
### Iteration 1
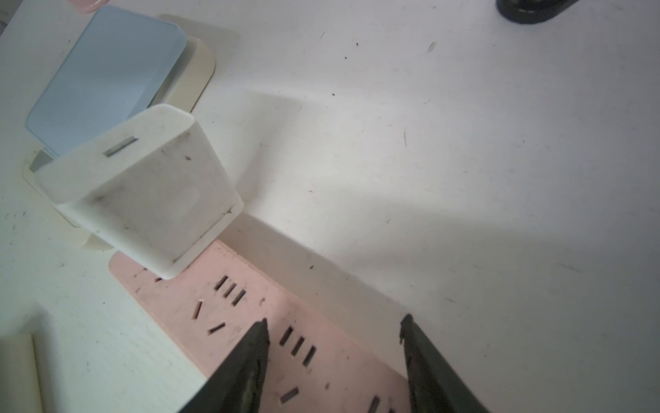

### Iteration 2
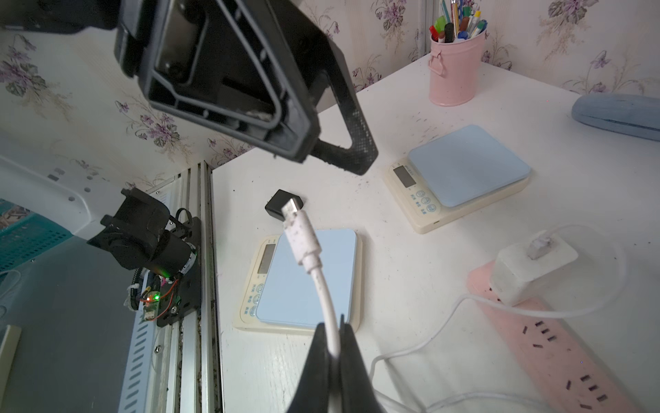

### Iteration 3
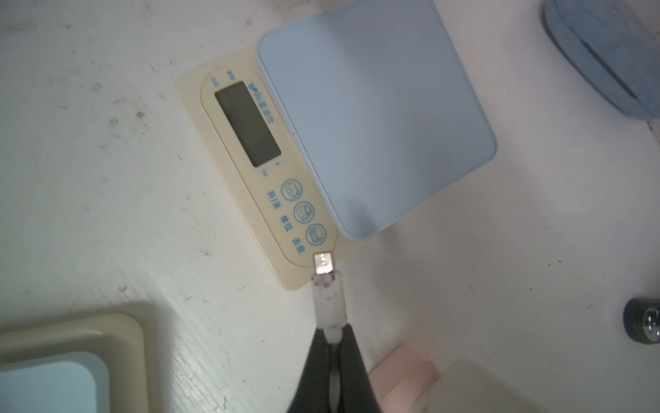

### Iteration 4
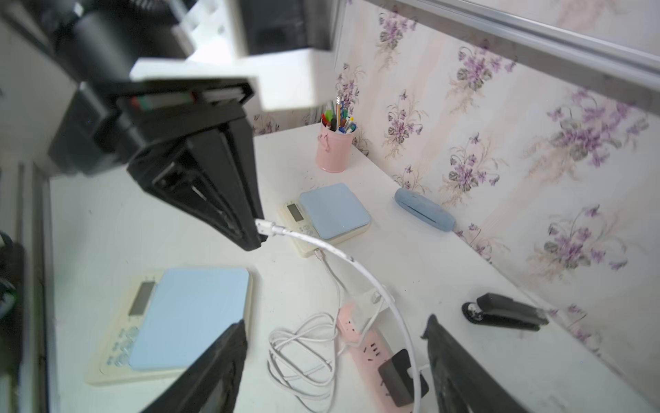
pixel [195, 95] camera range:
13.1 centimetres
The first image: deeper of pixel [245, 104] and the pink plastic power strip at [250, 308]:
Pixel [245, 104]
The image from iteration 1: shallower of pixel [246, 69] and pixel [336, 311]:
Pixel [336, 311]
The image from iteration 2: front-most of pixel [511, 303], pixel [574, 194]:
Pixel [511, 303]
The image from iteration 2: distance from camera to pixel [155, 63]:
9.3 centimetres
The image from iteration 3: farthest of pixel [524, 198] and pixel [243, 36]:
Pixel [524, 198]
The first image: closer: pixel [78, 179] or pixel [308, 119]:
Pixel [78, 179]
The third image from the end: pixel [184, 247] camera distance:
40.4 centimetres
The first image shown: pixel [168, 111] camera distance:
10.2 centimetres
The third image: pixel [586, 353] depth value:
20.7 centimetres
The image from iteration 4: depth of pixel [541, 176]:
45.2 centimetres
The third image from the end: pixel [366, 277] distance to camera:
32.2 centimetres
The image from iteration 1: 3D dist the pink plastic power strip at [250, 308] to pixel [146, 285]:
5.8 centimetres
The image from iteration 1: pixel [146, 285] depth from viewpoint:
11.6 centimetres
